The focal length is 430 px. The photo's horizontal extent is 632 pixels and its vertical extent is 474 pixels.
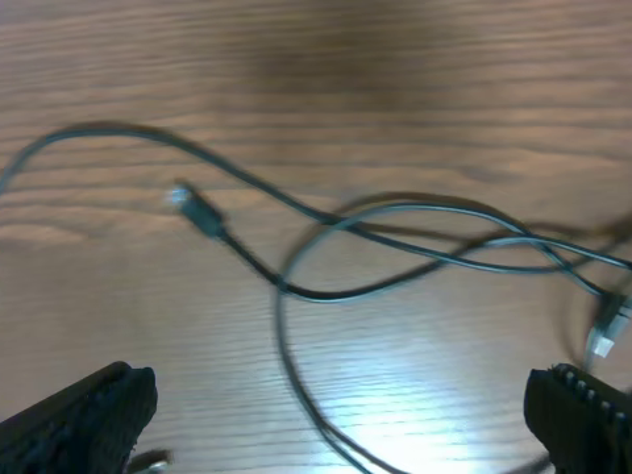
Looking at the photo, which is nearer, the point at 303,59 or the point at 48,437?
the point at 48,437

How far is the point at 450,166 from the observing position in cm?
26.5

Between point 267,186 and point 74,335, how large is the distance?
15.5 centimetres

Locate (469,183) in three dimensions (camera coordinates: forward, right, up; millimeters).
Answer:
(265, 97, 34)

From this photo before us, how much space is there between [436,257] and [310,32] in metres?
0.163

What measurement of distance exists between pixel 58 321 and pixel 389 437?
223 mm

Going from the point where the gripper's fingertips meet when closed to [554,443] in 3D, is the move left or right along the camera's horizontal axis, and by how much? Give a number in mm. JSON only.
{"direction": "right", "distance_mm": 42}

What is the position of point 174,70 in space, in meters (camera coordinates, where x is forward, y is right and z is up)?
(0.276, -0.089, 0.105)

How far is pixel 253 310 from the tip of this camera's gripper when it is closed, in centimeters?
18.4

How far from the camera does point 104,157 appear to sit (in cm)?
27.8

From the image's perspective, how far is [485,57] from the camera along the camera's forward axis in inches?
10.39

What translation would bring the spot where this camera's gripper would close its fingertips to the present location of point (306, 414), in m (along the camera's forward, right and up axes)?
(0.176, -0.011, -0.078)

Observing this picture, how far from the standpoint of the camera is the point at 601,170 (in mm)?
260

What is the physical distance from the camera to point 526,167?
26.2 centimetres

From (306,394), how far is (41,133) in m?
0.235

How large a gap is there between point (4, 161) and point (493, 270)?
0.317m

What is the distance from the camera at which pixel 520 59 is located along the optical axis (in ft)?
0.861

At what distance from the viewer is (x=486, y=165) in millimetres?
264

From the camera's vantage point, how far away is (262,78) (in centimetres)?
27.2

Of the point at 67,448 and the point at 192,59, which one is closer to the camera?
the point at 67,448

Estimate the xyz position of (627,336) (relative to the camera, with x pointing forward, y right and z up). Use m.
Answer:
(0.259, 0.200, -0.064)

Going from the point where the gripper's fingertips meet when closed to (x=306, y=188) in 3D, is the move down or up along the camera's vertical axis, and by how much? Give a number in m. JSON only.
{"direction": "up", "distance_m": 0.064}

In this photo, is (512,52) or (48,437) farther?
(512,52)

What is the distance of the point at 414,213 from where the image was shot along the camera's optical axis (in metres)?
0.267

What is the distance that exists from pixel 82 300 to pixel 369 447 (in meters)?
0.205
